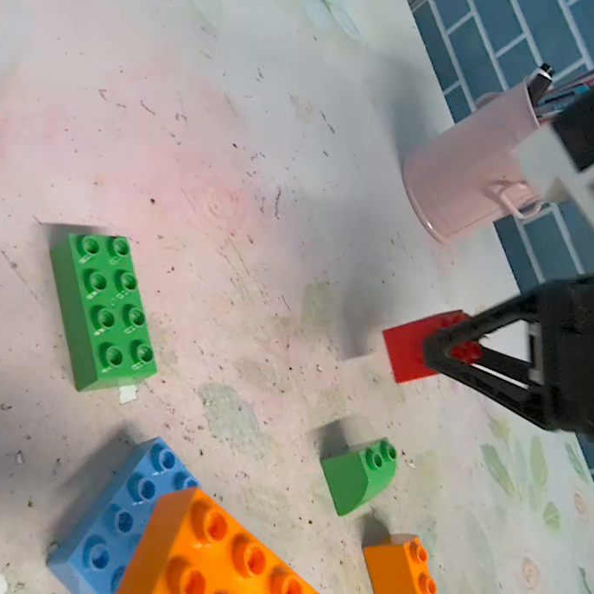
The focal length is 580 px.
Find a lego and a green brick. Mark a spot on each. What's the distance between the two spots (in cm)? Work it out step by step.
Lego: pixel (88, 562), depth ≈ 21.1 cm
Green brick: pixel (105, 325), depth ≈ 24.8 cm
Offset in the image plane ≈ 8.0 cm
Depth offset = 24.8 - 21.1 = 3.7 cm
Distance = √(offset in the image plane² + depth offset²) = √(8.0² + 3.7²) = 8.8 cm
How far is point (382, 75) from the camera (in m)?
0.587
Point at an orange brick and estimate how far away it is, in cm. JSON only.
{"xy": [209, 590], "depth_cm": 14.9}
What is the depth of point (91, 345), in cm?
24.5
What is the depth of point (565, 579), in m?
0.496
